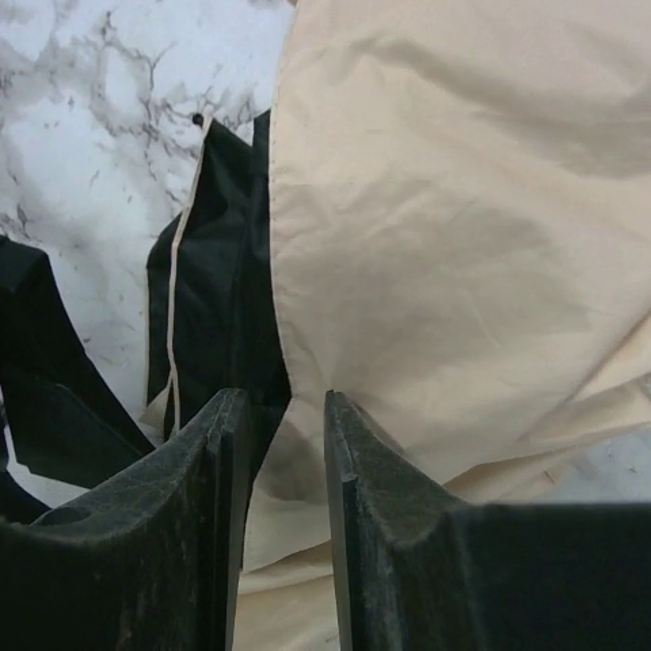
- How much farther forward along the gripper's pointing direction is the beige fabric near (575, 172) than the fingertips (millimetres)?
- 26mm
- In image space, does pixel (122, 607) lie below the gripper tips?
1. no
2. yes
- 2. yes
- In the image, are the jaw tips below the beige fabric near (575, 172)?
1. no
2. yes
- 2. yes
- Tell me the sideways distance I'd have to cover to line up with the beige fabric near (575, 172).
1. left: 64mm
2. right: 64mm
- 2. right: 64mm
